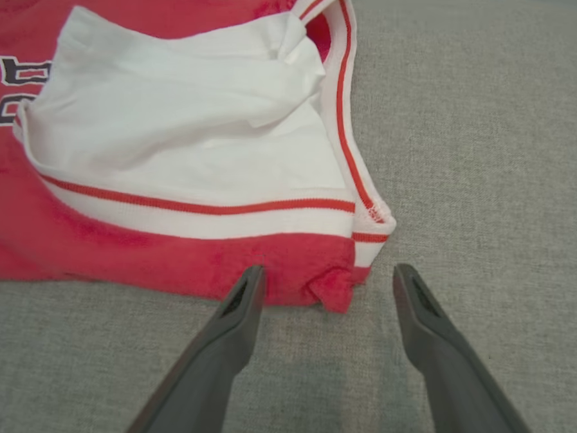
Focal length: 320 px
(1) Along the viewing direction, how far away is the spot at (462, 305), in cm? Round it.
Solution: 12 centimeters
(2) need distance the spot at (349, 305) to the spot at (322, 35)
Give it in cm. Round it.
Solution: 16 centimeters
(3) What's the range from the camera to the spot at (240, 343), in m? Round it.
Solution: 0.08 meters
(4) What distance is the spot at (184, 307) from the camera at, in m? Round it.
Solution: 0.13 meters
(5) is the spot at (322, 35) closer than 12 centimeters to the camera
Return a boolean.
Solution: False
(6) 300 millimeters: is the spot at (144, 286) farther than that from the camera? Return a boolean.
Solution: False
